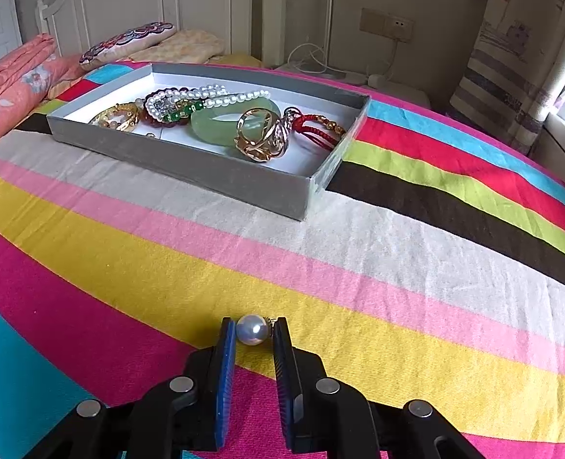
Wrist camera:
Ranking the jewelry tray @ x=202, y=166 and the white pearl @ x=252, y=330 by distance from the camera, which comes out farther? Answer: jewelry tray
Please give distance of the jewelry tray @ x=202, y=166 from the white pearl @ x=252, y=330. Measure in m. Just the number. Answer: 0.109
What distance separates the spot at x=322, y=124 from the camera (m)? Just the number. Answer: 0.266
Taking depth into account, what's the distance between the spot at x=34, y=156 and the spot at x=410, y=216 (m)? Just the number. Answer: 0.358
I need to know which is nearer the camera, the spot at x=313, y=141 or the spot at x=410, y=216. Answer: spot at x=410, y=216
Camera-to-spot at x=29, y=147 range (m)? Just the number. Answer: 0.246
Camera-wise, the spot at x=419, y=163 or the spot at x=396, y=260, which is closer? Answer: spot at x=396, y=260
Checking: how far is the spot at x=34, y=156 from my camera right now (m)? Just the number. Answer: 0.232
